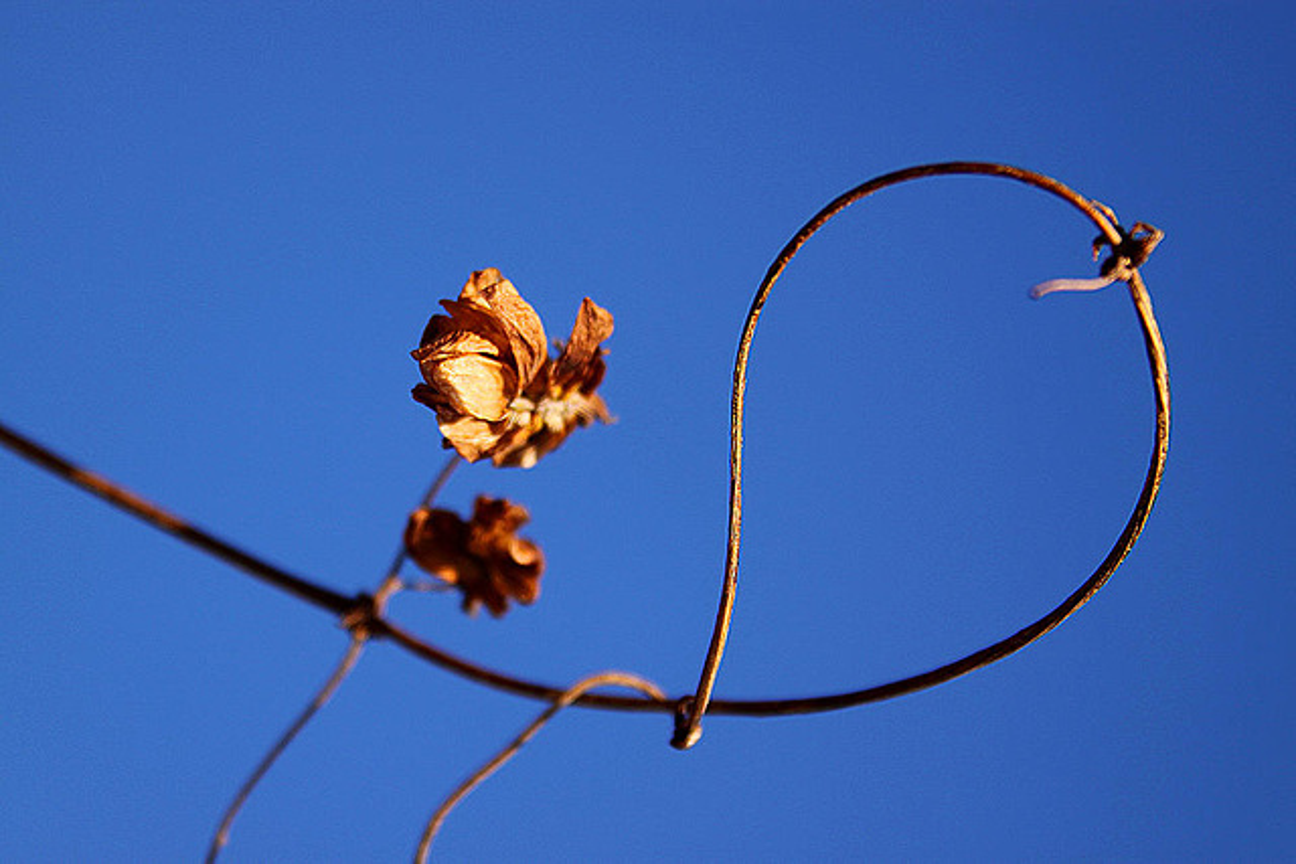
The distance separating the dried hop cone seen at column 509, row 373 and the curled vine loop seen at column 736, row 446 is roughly 5.7 centimetres.
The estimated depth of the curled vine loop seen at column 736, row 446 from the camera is 20.5 centimetres.
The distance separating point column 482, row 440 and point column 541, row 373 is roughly 2.0 centimetres.
